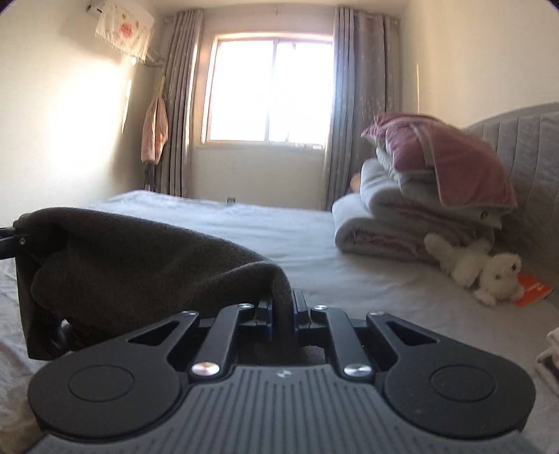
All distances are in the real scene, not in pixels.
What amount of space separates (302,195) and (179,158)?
1.363 metres

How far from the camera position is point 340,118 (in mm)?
2319

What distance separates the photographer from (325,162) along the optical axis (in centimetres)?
241.9

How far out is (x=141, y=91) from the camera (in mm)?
2246

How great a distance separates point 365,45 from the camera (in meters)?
2.112

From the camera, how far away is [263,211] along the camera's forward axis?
1.466 m

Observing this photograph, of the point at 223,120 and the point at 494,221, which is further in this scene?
the point at 223,120

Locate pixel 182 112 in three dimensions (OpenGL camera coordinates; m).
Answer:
(-1.060, 1.262, -2.415)

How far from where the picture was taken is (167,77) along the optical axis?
2.321m

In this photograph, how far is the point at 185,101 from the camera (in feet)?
7.823

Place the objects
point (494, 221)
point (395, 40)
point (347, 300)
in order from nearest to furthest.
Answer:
point (347, 300)
point (494, 221)
point (395, 40)

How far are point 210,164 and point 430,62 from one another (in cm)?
238.0

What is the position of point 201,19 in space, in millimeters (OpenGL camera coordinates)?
(-934, 2469, -2148)

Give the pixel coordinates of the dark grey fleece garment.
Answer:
(139, 258)

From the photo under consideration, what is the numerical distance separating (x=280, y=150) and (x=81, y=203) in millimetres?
1998

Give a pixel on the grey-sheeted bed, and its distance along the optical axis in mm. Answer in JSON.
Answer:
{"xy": [349, 279], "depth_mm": 623}

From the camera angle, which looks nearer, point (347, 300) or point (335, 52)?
point (347, 300)

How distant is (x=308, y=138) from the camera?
8.689 feet

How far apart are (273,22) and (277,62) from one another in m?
0.537
